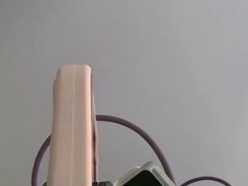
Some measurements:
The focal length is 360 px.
Please identify which of the pink soft phone case at 71,140 and the spot at 235,97 is nearest the camera.
(1) the pink soft phone case at 71,140 (2) the spot at 235,97
Answer: 1
How far from the camera would you say the spot at 215,47 is?
(1) 185 cm (2) 42 cm (3) 89 cm
Answer: 3
How far from the camera would you say the spot at 219,90 is?
(1) 180 cm (2) 739 cm (3) 89 cm (4) 364 cm
Answer: 3
